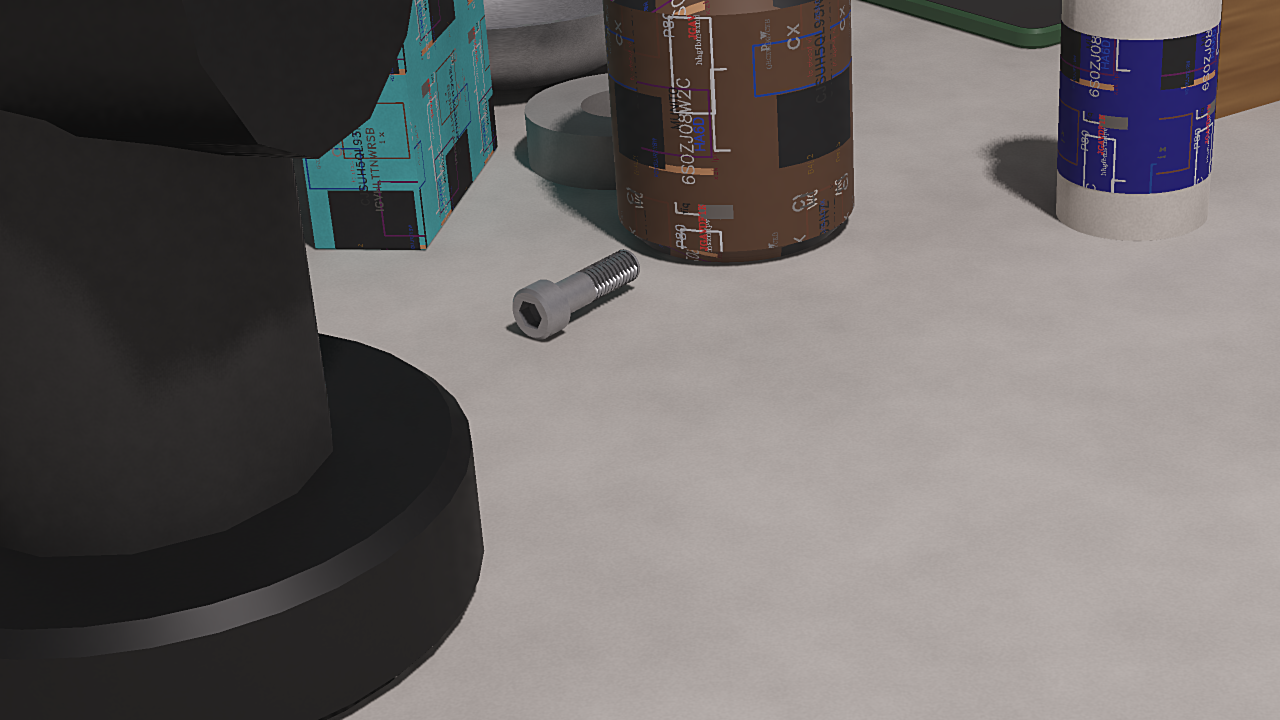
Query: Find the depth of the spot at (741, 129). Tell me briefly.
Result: Roughly 57.6 cm from the viewpoint.
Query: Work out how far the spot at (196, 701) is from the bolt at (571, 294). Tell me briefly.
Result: Looks like 21.1 cm.
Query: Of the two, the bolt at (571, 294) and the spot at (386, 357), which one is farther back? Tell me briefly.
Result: Looks like the bolt at (571, 294).
